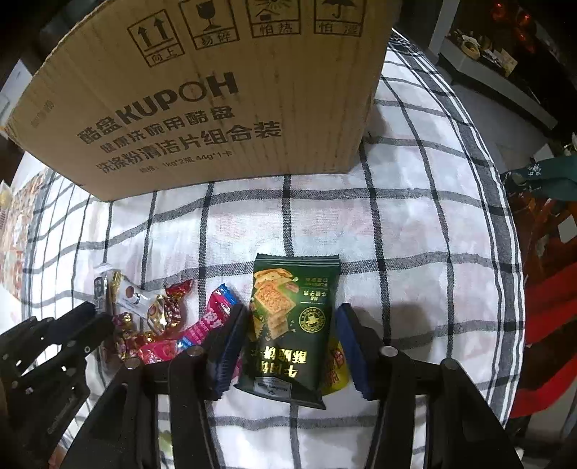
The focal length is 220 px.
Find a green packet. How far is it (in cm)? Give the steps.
Position in the image: (293, 290)
Opposite edges: (252, 324), (329, 332)
Size in pixels = √((329 − 252)² + (332 − 324)²) = 77 px
True size ≈ 4.1 cm
Depth = focal length × true size ÷ size in pixels = 220 × 4.1 ÷ 77 = 11.7 cm
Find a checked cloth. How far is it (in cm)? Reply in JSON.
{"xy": [419, 227], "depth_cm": 14.2}
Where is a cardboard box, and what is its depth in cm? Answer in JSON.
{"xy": [157, 95], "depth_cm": 6.8}
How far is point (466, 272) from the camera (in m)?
0.131
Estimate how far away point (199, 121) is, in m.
0.092
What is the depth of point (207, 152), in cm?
12.0
